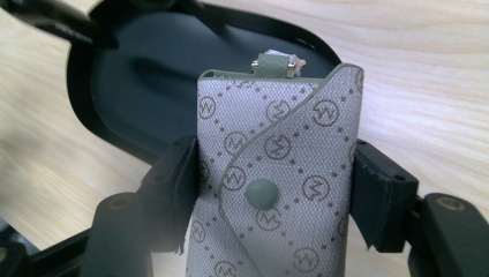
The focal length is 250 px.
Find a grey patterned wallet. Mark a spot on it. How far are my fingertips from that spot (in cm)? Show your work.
Where the fingertips would meet: at (263, 152), depth ≈ 11.2 cm
Grey patterned wallet: at (277, 128), depth ≈ 7.0 cm
Ahead = object depth − fingertip depth = 7.0 − 11.2 = -4.2 cm
Right of the fingertips ≈ 0.0 cm
Down from the fingertips ≈ -0.9 cm
Straight-line distance = √(ahead² + right² + down²) = √((-4.2)² + 0.0² + (-0.9)²) = 4.3 cm
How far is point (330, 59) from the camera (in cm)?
19.7
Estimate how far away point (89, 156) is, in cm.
29.3
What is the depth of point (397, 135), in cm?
19.1
